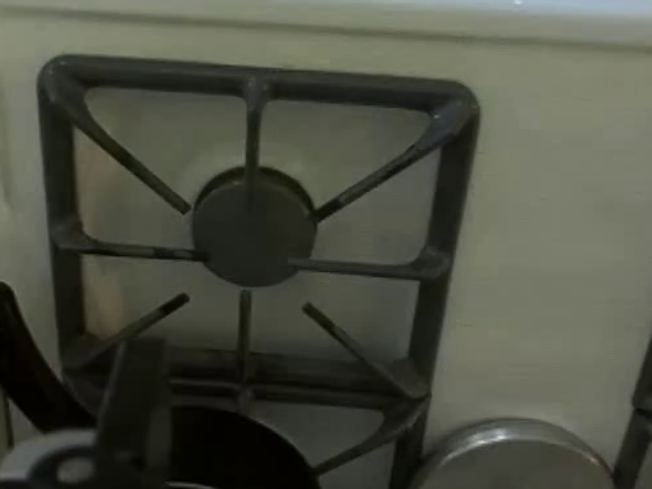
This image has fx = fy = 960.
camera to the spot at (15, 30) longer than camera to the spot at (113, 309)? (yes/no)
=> no
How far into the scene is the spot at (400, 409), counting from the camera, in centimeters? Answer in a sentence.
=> The camera is 68.2cm from the spot at (400, 409).
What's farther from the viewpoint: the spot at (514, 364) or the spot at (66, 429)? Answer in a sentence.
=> The spot at (514, 364) is farther.
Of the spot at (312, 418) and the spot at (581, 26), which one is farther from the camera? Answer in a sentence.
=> I'd go with the spot at (312, 418).
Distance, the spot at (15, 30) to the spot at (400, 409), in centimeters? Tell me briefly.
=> 36.0cm or so.
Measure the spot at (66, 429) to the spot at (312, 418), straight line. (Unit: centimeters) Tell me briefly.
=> About 22.4cm.
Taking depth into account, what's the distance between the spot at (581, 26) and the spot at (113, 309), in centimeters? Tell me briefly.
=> Approximately 35.5cm.
